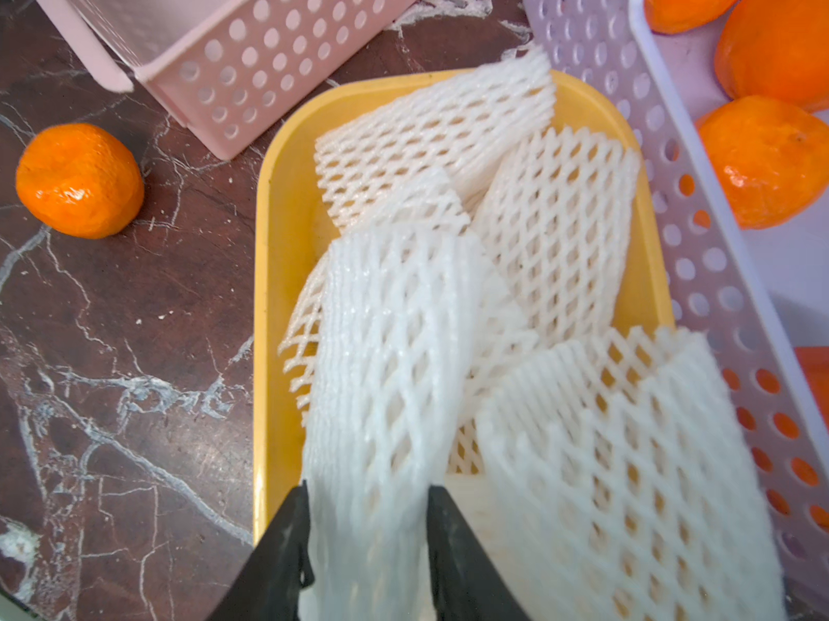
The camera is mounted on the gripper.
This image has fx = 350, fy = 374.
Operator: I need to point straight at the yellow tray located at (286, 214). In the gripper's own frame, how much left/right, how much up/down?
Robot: 40 mm to the left, 50 mm up
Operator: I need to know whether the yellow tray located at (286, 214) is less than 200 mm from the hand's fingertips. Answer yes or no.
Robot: yes
